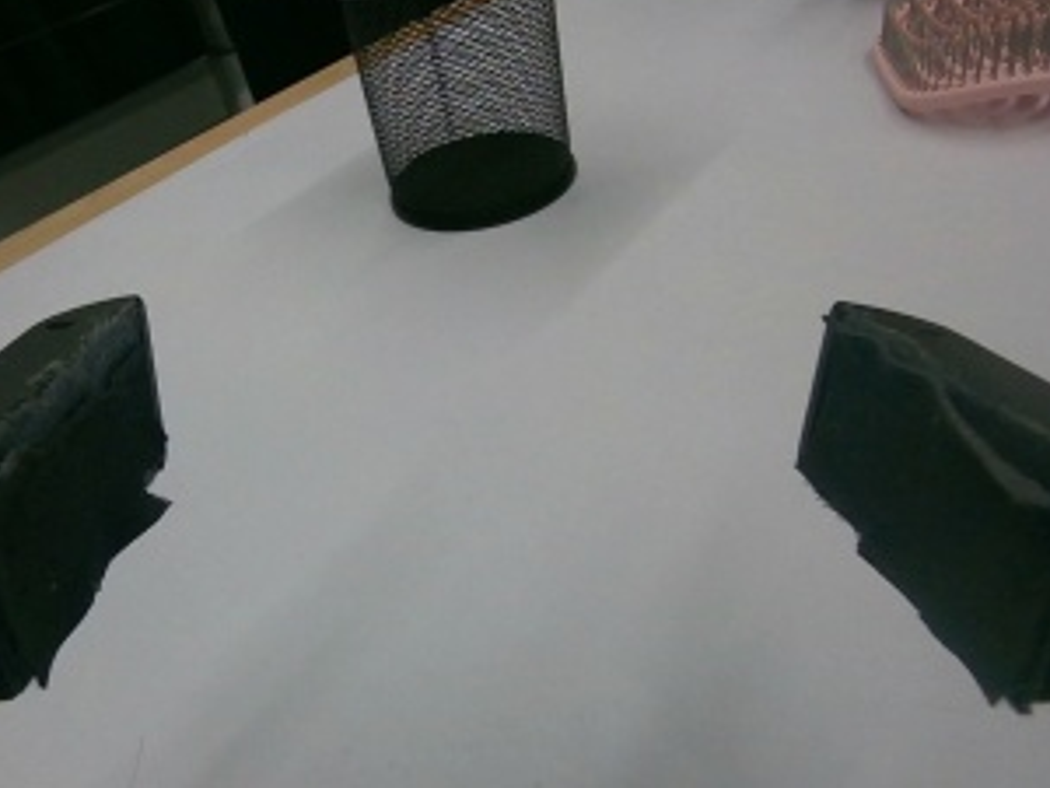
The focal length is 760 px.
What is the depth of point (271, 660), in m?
0.18
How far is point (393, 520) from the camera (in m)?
0.20
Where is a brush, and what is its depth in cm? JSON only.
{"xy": [1006, 29], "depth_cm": 30.0}
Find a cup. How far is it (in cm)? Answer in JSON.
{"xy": [470, 89], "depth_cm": 28.5}
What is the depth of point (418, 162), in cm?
31.0
